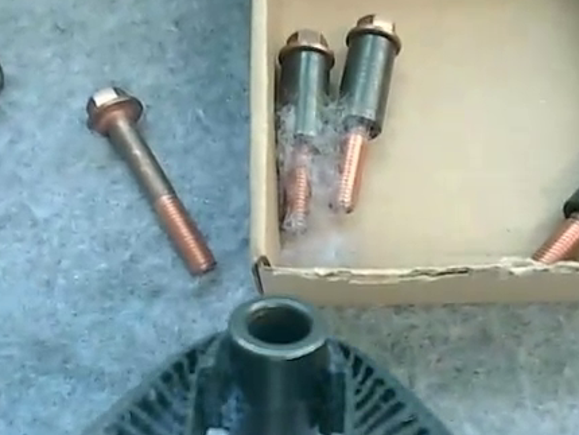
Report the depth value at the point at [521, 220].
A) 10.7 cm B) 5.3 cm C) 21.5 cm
C
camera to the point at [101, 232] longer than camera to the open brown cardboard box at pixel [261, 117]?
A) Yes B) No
A
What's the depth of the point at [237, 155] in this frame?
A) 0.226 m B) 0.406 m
A
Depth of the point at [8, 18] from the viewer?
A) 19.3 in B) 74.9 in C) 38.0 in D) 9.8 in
D
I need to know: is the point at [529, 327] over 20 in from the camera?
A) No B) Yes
A
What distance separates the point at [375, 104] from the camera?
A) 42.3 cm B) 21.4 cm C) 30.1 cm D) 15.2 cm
B
